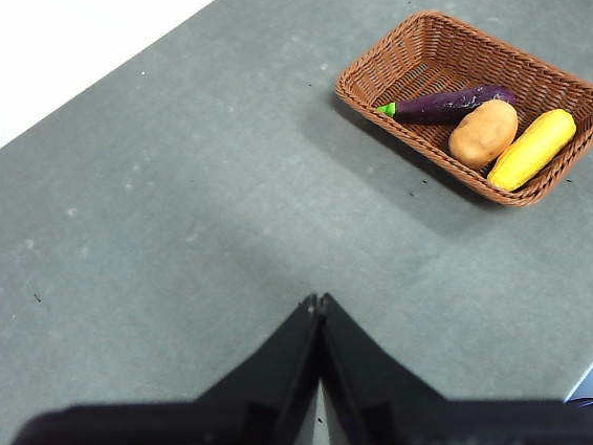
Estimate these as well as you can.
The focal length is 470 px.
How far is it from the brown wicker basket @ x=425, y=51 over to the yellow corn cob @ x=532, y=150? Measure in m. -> 0.247 metres
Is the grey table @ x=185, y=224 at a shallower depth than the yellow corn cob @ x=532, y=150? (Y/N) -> N
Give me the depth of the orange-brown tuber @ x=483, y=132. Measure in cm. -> 53.2 centimetres
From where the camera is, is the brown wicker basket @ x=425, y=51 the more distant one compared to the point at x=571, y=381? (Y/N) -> Y
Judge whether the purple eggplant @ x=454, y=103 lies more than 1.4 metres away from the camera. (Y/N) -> N
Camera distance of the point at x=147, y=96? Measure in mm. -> 760 millimetres
